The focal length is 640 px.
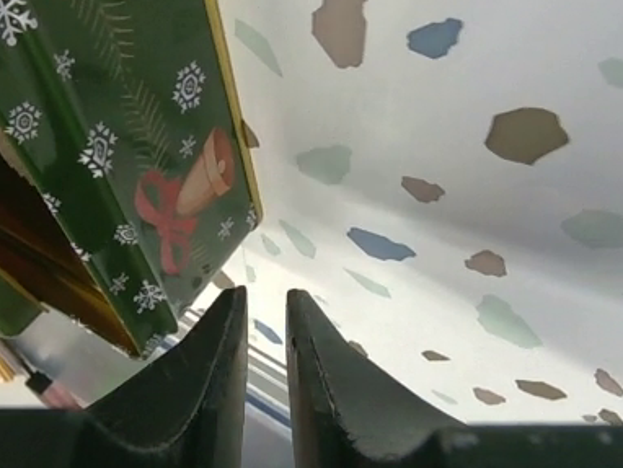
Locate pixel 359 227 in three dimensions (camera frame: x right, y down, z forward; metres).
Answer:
(0.012, -0.002, 0.170)

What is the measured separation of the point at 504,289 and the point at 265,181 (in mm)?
69

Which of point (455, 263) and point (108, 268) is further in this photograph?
point (455, 263)

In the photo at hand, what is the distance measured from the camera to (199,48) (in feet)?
0.447

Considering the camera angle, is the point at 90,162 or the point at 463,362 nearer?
the point at 90,162

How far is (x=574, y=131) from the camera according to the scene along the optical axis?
112 millimetres

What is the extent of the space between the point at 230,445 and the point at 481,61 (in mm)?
77

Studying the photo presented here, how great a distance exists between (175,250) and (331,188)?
1.66 inches

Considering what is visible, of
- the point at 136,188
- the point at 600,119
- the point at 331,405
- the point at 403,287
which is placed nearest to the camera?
the point at 331,405

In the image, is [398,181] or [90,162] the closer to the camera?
[90,162]

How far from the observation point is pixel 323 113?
0.144 m

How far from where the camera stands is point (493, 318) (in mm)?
167

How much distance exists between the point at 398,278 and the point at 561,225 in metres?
0.056

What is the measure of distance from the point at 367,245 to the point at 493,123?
0.202 feet

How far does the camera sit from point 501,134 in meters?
0.121

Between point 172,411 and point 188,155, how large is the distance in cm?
8.2

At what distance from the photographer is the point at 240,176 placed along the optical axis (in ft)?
0.568

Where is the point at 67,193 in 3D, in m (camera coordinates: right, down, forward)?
(-0.046, -0.008, 0.118)

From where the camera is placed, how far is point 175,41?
128 mm

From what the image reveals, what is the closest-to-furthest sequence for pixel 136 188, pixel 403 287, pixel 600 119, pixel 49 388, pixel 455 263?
pixel 600 119, pixel 136 188, pixel 455 263, pixel 403 287, pixel 49 388

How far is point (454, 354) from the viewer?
19.3 centimetres

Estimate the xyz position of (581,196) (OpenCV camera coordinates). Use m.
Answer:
(0.050, -0.007, 0.122)

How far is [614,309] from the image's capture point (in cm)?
14.0
